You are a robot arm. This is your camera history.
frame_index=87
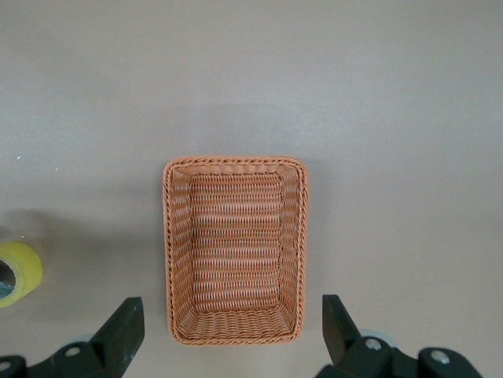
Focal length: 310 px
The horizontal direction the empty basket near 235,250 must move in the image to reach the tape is left.
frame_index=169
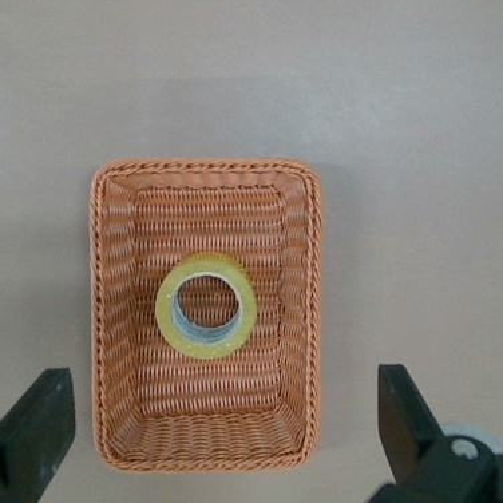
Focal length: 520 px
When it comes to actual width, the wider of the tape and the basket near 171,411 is the basket.
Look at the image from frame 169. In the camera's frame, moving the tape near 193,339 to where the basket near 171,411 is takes 3.2 cm to the left, 10.1 cm down and 4.8 cm forward.
